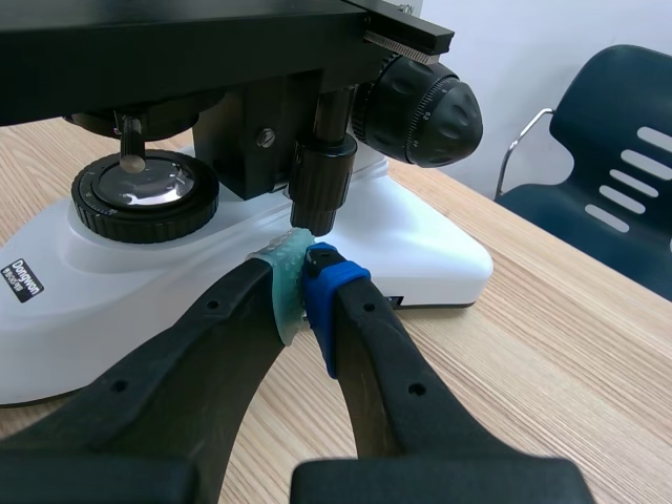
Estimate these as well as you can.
The camera sees the spot at x=425, y=87 at a depth of 7.7 inches.
The camera is separated from the spot at x=215, y=219 by 7.9 inches.
The spot at x=188, y=137 has a depth from the camera of 15.4 inches.
As far as I can tell, the spot at x=161, y=286 is 7.1 inches from the camera.
